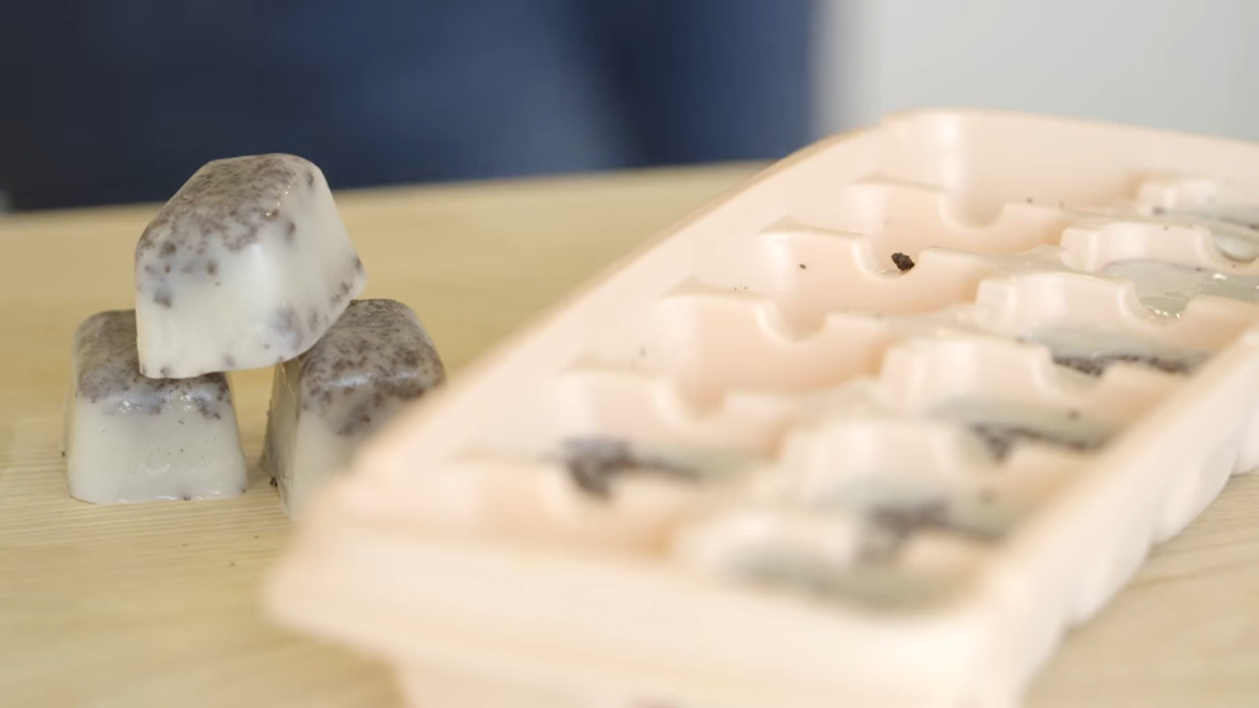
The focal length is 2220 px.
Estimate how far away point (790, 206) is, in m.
0.392
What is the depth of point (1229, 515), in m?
0.355
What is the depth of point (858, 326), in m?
0.347
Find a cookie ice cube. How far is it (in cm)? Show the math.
Location: (242, 267)
Edges: (142, 363), (328, 189)
Size in pixels = √((328 - 142)² + (363 - 189)²) = 255 px
Actual size ≈ 4.1 cm
Depth = focal length · actual size / size in pixels = 2220 · 4.1 / 255 = 35.7 cm
